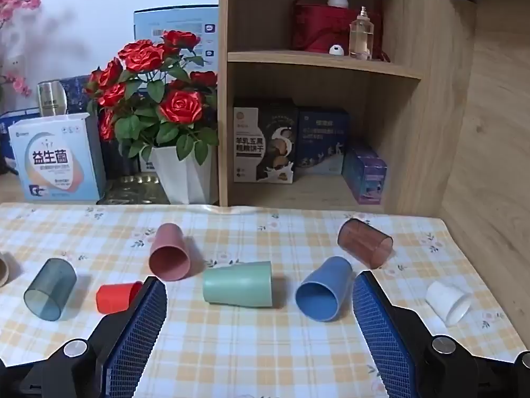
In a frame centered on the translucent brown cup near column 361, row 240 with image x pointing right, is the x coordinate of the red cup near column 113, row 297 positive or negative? Negative.
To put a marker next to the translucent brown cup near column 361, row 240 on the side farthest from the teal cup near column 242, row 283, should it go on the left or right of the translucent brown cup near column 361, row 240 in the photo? Right.
